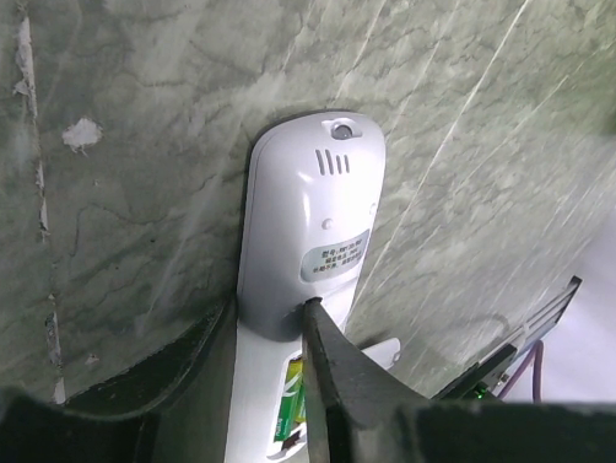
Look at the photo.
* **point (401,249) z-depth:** 21.9 centimeters.
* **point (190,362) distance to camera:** 9.0 centimeters.
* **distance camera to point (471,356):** 42.8 centimeters.
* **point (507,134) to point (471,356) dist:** 25.3 centimeters.
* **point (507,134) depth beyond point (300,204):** 11.5 centimeters.
